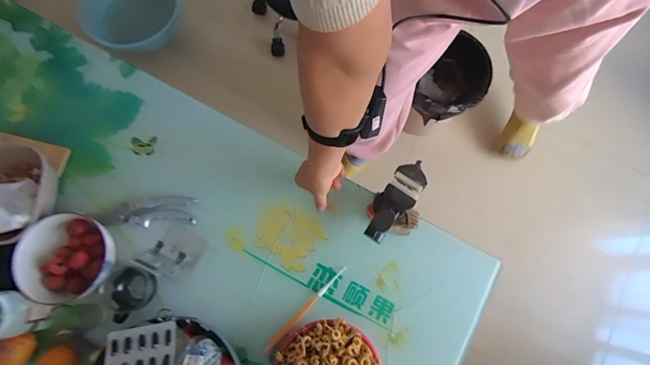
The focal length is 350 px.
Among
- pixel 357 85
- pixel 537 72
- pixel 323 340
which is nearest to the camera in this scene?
pixel 357 85

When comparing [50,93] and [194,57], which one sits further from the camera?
[194,57]

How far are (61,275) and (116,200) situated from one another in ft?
0.50

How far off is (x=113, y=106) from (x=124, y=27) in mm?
652

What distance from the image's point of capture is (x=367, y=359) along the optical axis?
554mm

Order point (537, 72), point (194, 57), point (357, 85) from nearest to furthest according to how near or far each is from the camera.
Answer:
point (357, 85) → point (537, 72) → point (194, 57)

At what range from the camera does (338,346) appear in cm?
55.5

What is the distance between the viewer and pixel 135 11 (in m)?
1.22

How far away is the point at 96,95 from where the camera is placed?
725 mm

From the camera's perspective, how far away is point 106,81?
73.0 cm

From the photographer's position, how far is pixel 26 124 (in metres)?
0.70

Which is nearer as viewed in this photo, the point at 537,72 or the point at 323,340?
the point at 323,340

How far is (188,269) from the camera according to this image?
0.66m

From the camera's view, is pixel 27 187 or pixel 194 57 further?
pixel 194 57

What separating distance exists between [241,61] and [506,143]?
3.125 feet

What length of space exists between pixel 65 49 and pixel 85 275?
0.48m

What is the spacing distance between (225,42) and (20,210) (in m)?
0.89

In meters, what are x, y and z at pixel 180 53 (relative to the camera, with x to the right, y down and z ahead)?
(-0.501, -0.450, 1.203)

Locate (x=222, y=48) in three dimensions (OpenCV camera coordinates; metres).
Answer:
(-0.369, -0.482, 1.245)

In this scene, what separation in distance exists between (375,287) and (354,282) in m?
0.04

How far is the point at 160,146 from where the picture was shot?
0.70m

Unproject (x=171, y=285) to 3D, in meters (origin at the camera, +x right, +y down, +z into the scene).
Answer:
(-0.288, 0.194, 0.651)

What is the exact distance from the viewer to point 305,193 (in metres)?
0.69
